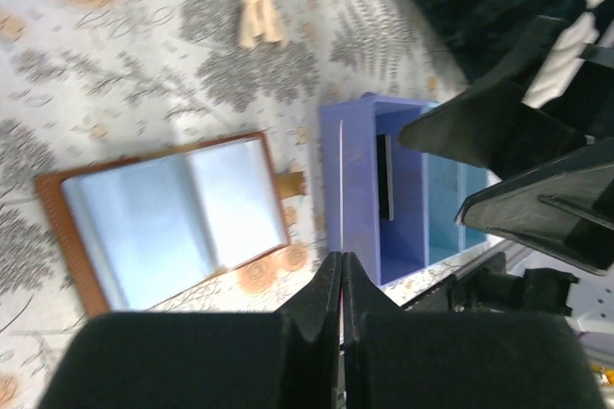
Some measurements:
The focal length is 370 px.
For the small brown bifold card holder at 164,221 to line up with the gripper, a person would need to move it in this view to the right.
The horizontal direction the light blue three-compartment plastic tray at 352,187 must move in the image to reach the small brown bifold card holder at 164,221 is left.
